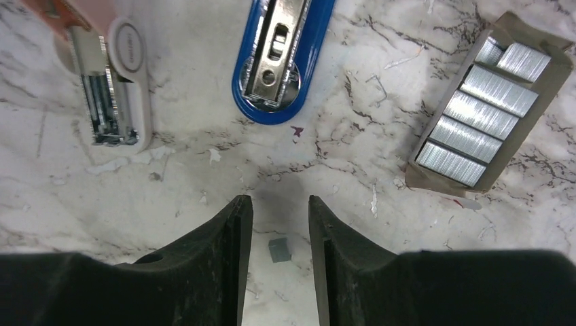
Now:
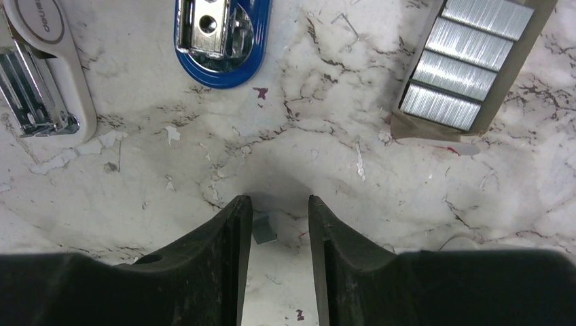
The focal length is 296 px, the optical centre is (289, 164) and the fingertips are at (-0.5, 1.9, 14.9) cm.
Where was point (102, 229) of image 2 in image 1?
[135, 230]
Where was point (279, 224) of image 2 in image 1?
[295, 247]
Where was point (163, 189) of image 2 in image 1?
[197, 201]
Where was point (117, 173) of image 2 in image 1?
[159, 182]
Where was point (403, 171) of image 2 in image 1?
[412, 214]
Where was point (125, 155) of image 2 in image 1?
[169, 168]
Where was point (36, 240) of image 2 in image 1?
[76, 231]
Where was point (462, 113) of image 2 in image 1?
[470, 171]
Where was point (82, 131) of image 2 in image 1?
[140, 144]
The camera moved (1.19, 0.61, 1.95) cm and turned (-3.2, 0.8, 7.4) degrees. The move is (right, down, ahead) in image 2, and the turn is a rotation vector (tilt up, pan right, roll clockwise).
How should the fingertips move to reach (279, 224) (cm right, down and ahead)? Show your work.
Match in image 1: (295, 247)
Lens distortion: small
With the camera's turn undone = (295, 247) rotated by (3.2, -0.8, -7.4) degrees = (300, 228)
Shift in x = 300 - 279 = 21 px
Pixels from centre = 300 - 289 = 11 px
Depth = (focal length * move right - pixels from centre * move ahead) / shift = (296 * 1.19 - 11 * 1.95) / 21 = (352.24 - 21.45) / 21 = 330.79 / 21 = 15.8 cm
Right of the camera = (x - centre x) * depth / focal length = (279 - 289) * 15.8 / 296 = -0.5 cm
Down from the camera = (y - centre y) * depth / focal length = (224 - 164) * 15.8 / 296 = 3.2 cm
Offset = (right, down, depth) - fingertips = (-0.5, 3.2, 15.8) - (-0.5, 1.9, 14.9) = (0.0, 1.3, 0.9) cm
Between the fingers? maybe
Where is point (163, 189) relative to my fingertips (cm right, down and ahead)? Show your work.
Match in image 1: (197, 201)
Lens distortion: small
With the camera's turn undone = (197, 201) rotated by (3.2, -0.8, -7.4) degrees = (198, 196)
Shift in x = 198 - 163 = 35 px
Pixels from centre = 198 - 289 = -91 px
Depth = (focal length * move right - pixels from centre * move ahead) / shift = (296 * 1.19 - (-91) * 1.95) / 35 = (352.24 - (-177.45)) / 35 = 529.69 / 35 = 15.1 cm
Right of the camera = (x - centre x) * depth / focal length = (163 - 289) * 15.1 / 296 = -6.4 cm
Down from the camera = (y - centre y) * depth / focal length = (189 - 164) * 15.1 / 296 = 1.3 cm
Offset = (right, down, depth) - fingertips = (-6.4, 1.3, 15.1) - (-0.5, 1.9, 14.9) = (-5.9, -0.6, 0.2) cm
Between the fingers? no
